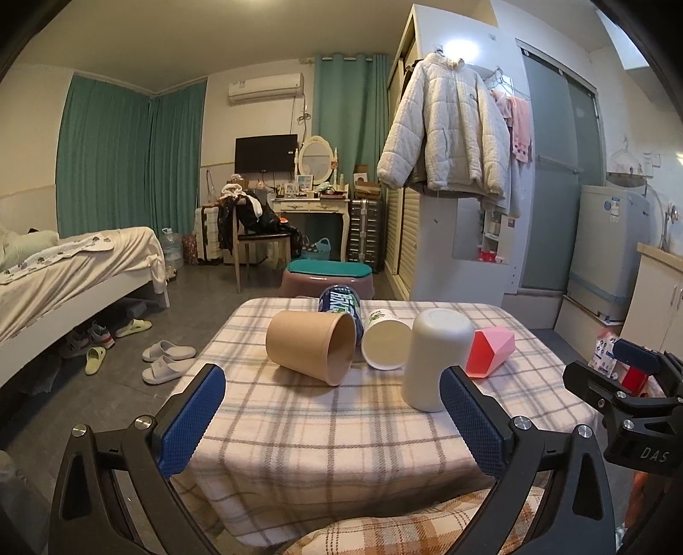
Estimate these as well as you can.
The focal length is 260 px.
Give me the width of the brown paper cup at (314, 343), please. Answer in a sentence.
It's about 7.4 cm across.
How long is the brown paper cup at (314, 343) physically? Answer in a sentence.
It's 11.6 cm long.
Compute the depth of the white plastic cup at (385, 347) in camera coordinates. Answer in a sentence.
The camera is 33.3 cm from the white plastic cup at (385, 347).
